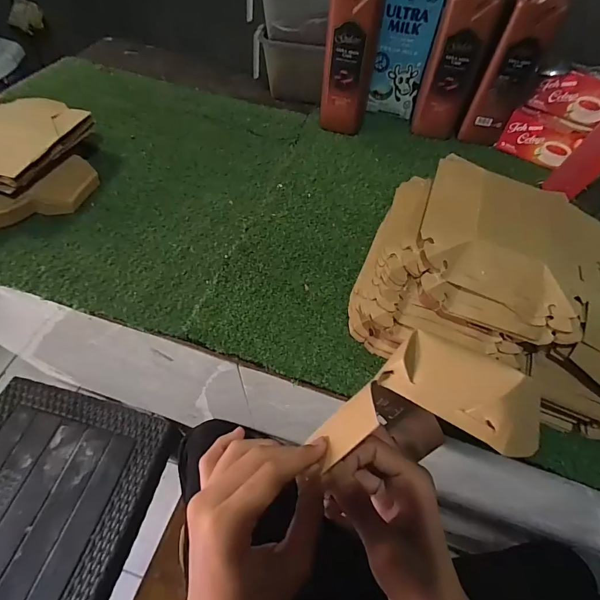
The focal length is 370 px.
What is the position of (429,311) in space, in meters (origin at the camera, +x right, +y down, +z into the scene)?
(0.129, 0.011, 0.364)

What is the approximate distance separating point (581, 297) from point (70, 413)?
3.467 feet

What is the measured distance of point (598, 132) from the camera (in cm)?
49.1

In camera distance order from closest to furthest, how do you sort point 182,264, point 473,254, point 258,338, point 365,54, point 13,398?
point 473,254, point 258,338, point 182,264, point 365,54, point 13,398

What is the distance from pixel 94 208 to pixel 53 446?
665mm

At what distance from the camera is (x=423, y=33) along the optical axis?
1.846ft

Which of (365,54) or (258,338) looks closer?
(258,338)

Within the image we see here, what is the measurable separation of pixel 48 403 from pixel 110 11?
185.4cm

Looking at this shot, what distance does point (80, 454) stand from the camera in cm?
87.3

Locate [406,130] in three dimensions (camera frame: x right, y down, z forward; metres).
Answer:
(0.193, -0.310, 0.659)

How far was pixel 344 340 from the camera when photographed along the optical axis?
0.41m

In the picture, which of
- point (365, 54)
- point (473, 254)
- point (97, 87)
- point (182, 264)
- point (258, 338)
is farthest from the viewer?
point (97, 87)

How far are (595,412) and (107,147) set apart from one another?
73.4 cm

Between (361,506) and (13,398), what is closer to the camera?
(361,506)

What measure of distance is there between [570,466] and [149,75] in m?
0.90

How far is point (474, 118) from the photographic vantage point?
61.0 cm

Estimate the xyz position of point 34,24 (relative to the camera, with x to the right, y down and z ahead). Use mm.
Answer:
(-1072, -1114, 1459)

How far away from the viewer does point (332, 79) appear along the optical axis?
0.57 meters

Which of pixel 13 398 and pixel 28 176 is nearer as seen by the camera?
pixel 28 176

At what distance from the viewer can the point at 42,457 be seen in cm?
86.4

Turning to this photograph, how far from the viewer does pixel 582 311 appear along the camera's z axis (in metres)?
0.34

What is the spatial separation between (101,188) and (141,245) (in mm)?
135

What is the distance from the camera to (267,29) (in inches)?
24.19
